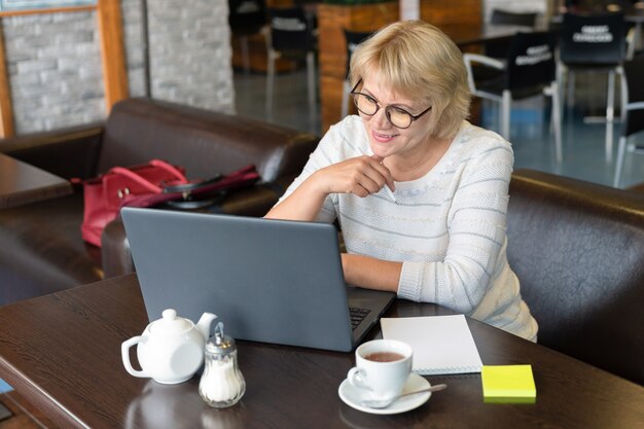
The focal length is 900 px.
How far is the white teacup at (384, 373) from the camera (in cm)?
131.2
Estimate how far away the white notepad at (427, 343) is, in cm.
152.5
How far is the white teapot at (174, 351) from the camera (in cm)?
142.0
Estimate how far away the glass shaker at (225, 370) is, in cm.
134.8
